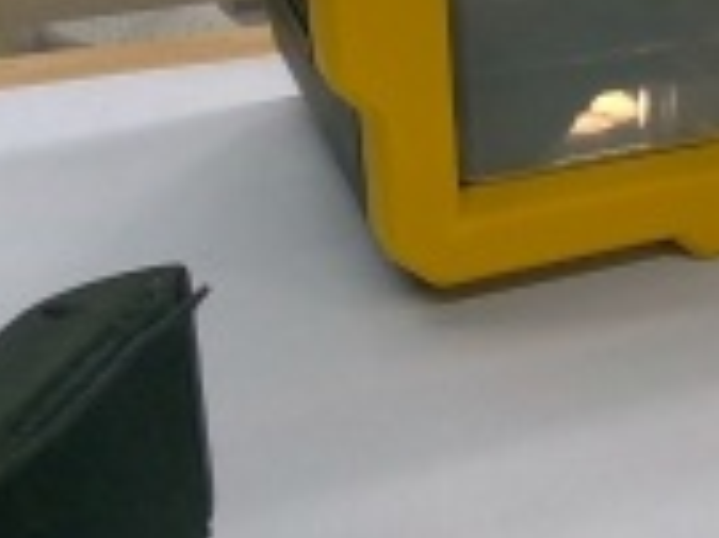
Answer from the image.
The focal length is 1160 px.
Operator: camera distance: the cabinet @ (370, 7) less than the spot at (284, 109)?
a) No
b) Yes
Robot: b
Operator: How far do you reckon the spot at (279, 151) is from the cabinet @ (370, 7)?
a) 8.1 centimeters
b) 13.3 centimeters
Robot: b
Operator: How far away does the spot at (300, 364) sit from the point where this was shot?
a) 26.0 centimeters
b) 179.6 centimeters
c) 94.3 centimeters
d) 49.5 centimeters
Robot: a
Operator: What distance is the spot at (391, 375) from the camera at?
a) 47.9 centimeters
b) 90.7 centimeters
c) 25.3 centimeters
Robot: c
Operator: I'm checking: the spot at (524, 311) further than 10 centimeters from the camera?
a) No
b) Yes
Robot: b
